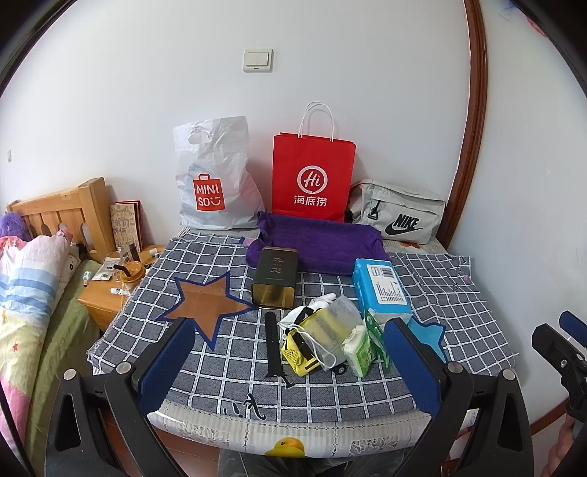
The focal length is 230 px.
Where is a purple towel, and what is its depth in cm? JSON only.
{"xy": [329, 247], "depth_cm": 60.7}
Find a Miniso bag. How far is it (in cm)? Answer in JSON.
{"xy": [219, 194], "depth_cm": 54.4}
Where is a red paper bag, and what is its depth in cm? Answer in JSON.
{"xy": [312, 169], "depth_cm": 59.0}
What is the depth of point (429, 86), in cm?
50.4
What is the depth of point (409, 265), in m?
0.570
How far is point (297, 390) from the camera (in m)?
0.291
